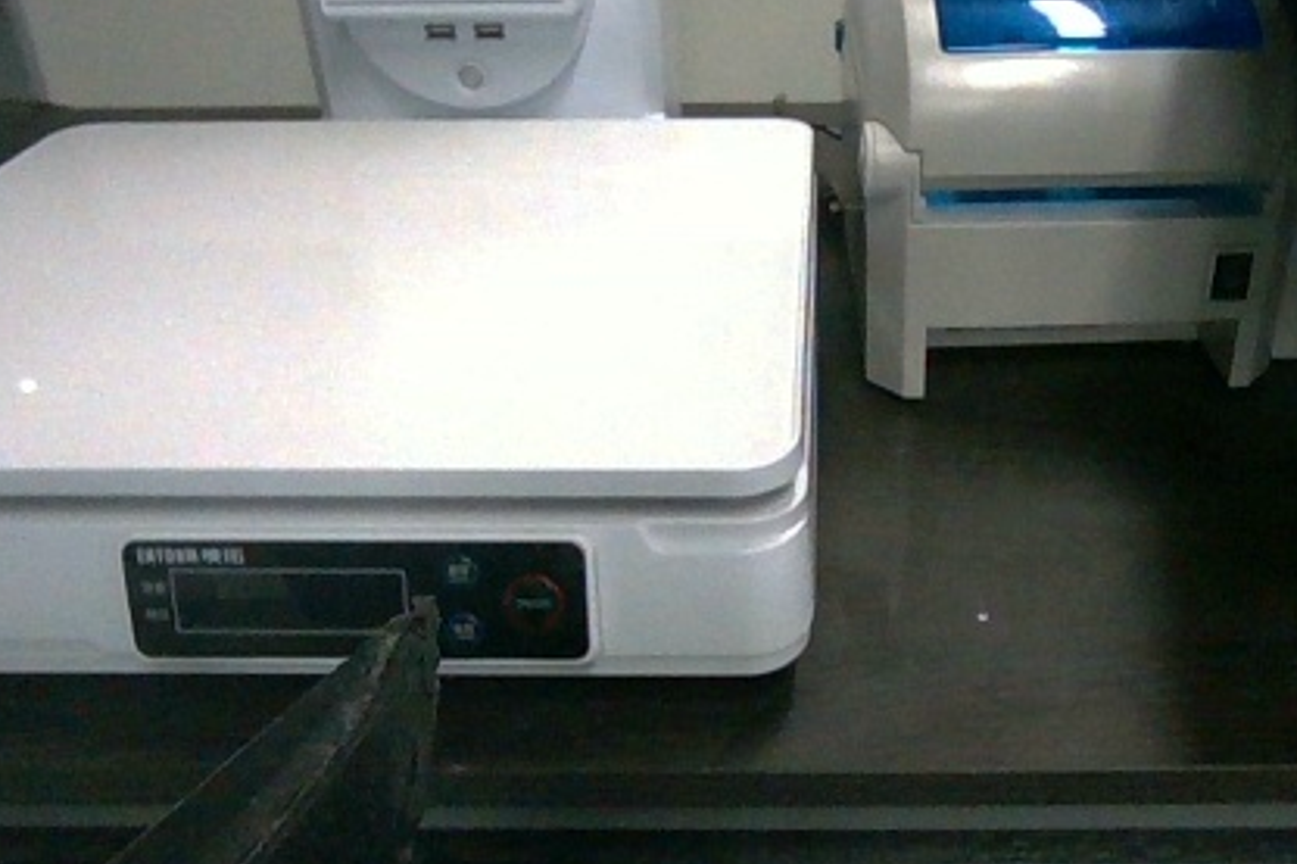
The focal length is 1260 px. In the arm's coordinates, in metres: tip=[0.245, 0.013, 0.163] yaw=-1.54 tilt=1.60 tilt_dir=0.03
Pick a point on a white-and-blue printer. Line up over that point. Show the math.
White-and-blue printer: at (1070, 88)
Going straight down, the gripper lands: below the image
Error right in the image ≈ 0.081 m
Error up in the image ≈ 0.393 m
Image right, in the arm's axes = (cos(yaw), sin(yaw)) = (cos(-1.54), sin(-1.54)) = (0.031, -1.000)
Image up, in the arm's axes = (-sin(yaw), cos(yaw)) = (1.000, 0.031)
Move = error right · image right + error up · image up = 0.081 · (0.031, -1.000) + 0.393 · (1.000, 0.031) = (0.396, -0.069) m
Target = tip + move = (0.245, 0.013) + (0.396, -0.069) = (0.641, -0.056) m
Distance to move = √(0.396² + (-0.069)²) = 0.402 m
Lined up already (within 0.02 m)? 0.402 ≥ 0.02, so no
